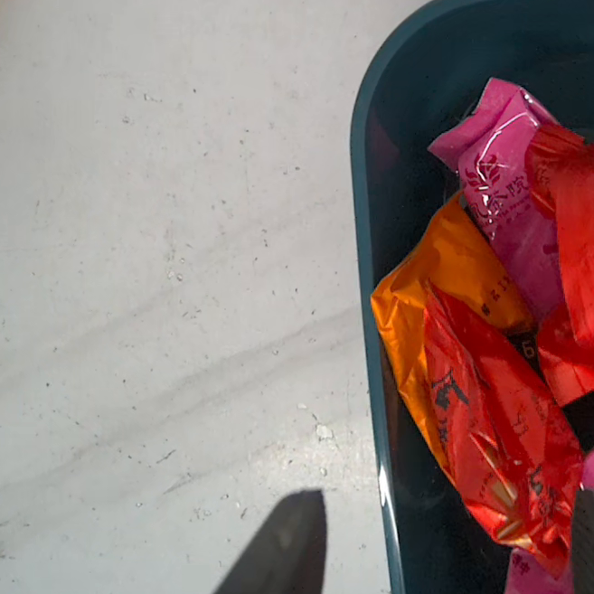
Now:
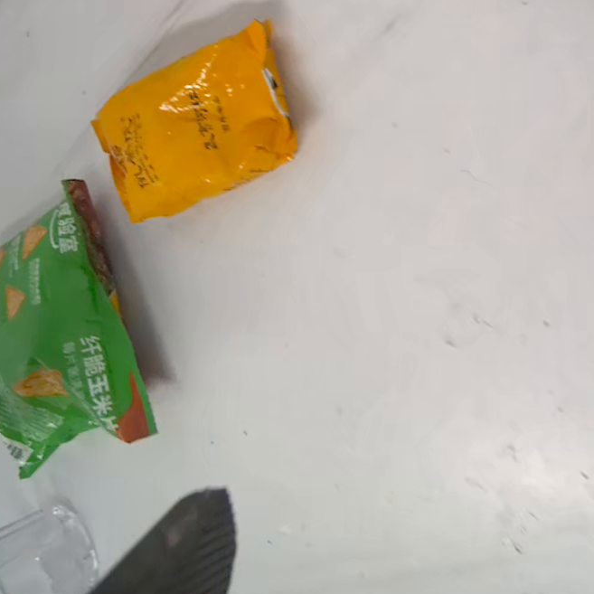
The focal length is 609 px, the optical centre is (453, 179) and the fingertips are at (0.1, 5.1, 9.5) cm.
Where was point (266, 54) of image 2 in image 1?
out of view
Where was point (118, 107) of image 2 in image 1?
out of view
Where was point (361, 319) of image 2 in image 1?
[56, 116]
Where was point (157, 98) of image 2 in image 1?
out of view
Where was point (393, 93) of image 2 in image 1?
out of view
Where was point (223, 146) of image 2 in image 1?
out of view
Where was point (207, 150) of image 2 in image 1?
out of view
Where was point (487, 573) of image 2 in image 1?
[157, 307]
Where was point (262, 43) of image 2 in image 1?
out of view
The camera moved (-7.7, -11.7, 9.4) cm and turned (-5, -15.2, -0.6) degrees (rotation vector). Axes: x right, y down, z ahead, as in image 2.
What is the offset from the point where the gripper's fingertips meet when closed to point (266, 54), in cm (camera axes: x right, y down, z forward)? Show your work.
Same point in image 1: out of view, so can't triangulate
Estimated depth ~ 25.1 cm
Right of the camera ~ -7.7 cm
Down from the camera ~ -4.8 cm
From the fingertips = (right, down, depth) - fingertips = (-7.7, -4.8, 25.1) - (0.1, 5.1, 9.5) = (-7.8, -9.9, 15.6) cm
Between the fingers? no
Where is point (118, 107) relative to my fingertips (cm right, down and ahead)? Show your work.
Same point in image 1: out of view, so can't triangulate
Estimated depth ~ 27.6 cm
Right of the camera ~ -15.2 cm
Down from the camera ~ -3.1 cm
From the fingertips = (right, down, depth) - fingertips = (-15.2, -3.1, 27.6) - (0.1, 5.1, 9.5) = (-15.3, -8.2, 18.1) cm
Between the fingers? no
